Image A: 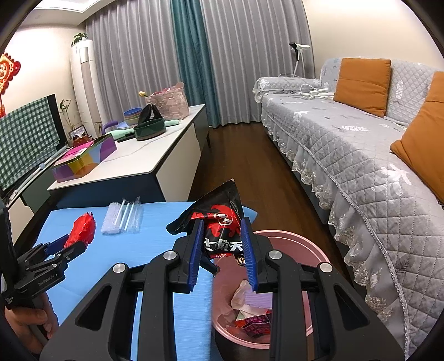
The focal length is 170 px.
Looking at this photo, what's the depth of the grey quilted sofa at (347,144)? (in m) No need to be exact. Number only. 0.38
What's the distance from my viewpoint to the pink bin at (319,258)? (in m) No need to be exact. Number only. 0.27
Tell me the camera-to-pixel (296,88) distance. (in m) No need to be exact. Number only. 1.33
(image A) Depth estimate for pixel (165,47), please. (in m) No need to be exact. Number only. 1.53
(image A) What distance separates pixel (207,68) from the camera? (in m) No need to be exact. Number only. 1.69
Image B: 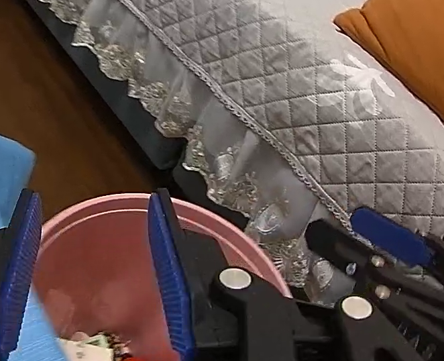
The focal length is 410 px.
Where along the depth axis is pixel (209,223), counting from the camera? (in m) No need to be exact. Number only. 0.41
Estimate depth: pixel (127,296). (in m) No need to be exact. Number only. 0.47
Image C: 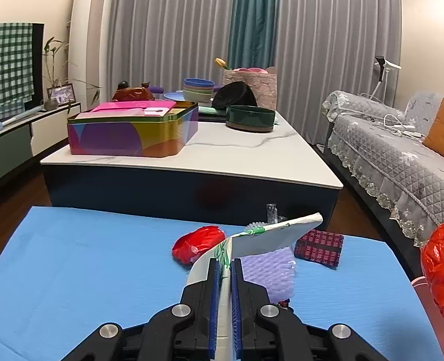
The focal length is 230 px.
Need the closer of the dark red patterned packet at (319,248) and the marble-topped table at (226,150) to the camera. dark red patterned packet
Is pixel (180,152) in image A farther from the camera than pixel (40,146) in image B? No
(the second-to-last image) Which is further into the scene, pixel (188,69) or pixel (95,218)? pixel (188,69)
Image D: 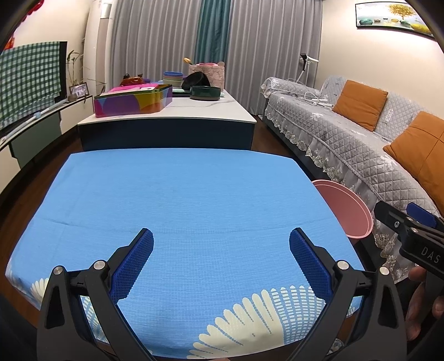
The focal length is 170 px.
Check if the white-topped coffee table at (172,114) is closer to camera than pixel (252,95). Yes
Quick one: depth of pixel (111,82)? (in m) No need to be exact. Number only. 1.66
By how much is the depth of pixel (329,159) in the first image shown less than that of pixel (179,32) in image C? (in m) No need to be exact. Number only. 1.33
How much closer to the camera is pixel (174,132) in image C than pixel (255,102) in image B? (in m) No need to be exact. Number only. 0.14
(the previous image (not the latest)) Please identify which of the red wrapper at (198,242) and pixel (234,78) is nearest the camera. red wrapper at (198,242)
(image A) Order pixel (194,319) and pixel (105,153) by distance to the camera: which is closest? pixel (194,319)
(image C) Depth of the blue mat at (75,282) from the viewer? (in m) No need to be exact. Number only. 0.25
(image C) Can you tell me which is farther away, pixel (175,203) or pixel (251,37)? pixel (251,37)
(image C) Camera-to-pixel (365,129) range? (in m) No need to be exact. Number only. 1.11
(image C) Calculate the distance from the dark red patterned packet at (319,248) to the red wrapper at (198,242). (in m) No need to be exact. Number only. 0.19
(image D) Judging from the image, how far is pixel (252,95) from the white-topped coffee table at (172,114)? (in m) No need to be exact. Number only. 1.97
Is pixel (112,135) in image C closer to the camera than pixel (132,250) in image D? No
